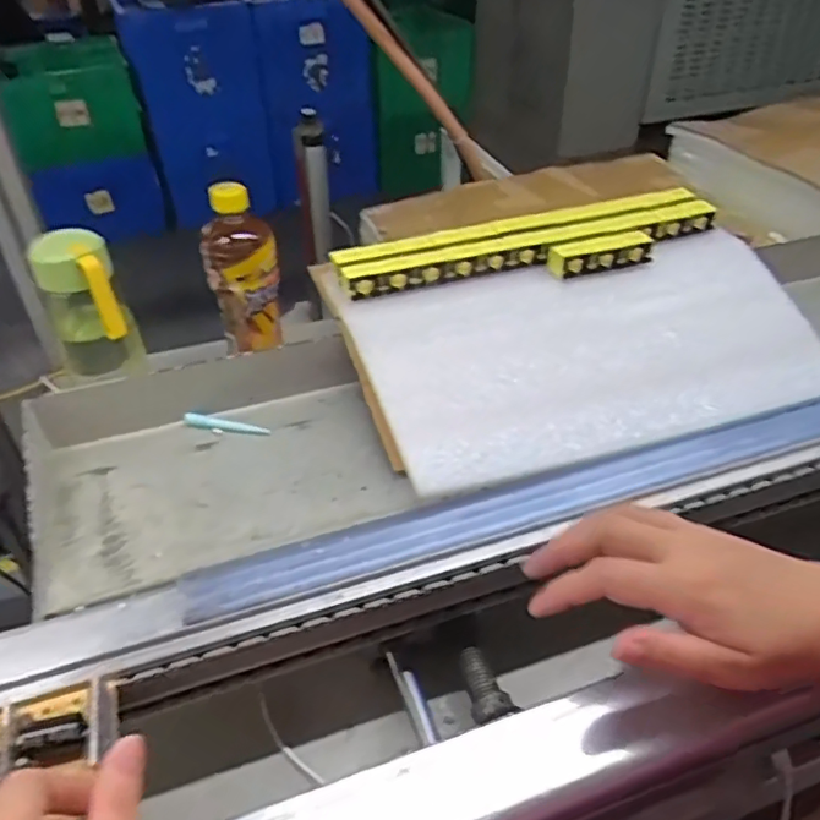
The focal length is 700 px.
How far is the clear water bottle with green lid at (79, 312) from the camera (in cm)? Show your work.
Endpoints: (58, 229), (111, 373)
True size: about 14.6 cm
Size in the image = sqrt((111 - 58)^2 + (373 - 229)^2) = 153 px
Distance = focal length * true size / size in the image = 700 * 14.6 / 153 = 66.8 cm
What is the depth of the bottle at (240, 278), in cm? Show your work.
Endpoints: (223, 181), (260, 351)
True size: about 17.2 cm
Size in the image = sqrt((260 - 223)^2 + (351 - 181)^2) = 174 px
Distance = focal length * true size / size in the image = 700 * 17.2 / 174 = 69.2 cm
